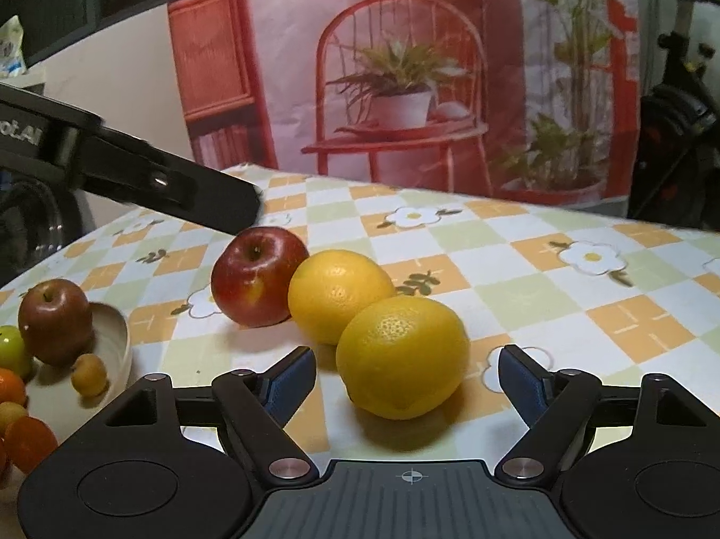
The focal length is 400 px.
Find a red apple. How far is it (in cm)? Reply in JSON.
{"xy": [258, 276], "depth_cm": 21.9}
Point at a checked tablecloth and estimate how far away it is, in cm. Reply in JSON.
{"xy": [612, 313], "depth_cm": 22.6}
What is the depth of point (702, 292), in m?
0.228
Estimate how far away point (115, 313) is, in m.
0.228
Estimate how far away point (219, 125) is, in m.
0.806
